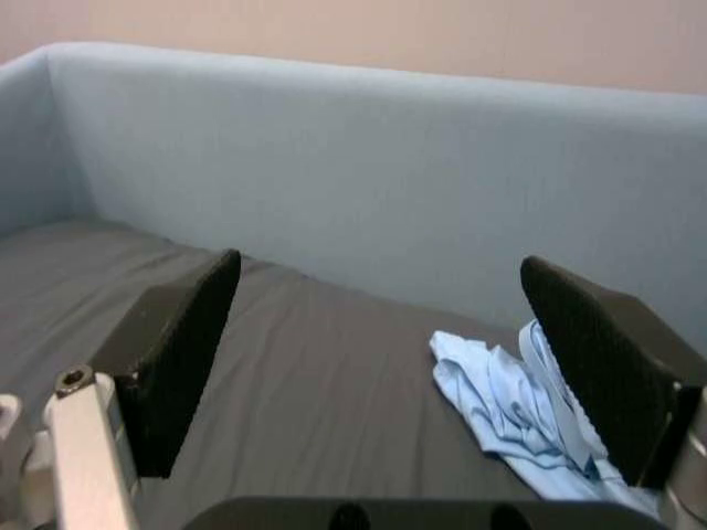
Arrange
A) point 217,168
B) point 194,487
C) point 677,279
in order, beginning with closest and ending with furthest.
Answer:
1. point 194,487
2. point 677,279
3. point 217,168

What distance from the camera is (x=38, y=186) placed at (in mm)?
933

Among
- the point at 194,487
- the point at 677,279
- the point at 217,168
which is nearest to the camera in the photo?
the point at 194,487

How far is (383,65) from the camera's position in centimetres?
83.0

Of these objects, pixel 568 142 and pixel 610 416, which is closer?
pixel 610 416

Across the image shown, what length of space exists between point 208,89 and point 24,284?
0.47 m

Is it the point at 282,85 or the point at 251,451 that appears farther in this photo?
the point at 282,85

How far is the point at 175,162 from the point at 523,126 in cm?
80.8

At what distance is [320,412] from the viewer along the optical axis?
1.602 feet

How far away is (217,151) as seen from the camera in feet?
2.85

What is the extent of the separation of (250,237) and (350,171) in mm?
290

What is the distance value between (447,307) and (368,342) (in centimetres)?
25.1

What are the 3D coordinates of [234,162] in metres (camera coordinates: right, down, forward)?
(-0.275, -0.188, 0.862)

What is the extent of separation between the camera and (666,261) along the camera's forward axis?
0.65 metres

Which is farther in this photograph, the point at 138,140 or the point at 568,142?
the point at 138,140

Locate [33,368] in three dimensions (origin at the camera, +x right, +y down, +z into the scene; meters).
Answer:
(-0.455, 0.110, 0.515)

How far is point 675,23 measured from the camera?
662mm

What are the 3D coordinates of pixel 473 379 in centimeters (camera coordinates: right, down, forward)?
(17.3, 11.7, 49.6)

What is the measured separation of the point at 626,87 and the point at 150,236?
3.622 ft

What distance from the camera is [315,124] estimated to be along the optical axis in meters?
0.79

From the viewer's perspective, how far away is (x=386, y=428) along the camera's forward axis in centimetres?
47.4

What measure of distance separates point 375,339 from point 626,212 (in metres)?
0.50

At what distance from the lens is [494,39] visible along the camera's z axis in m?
0.75
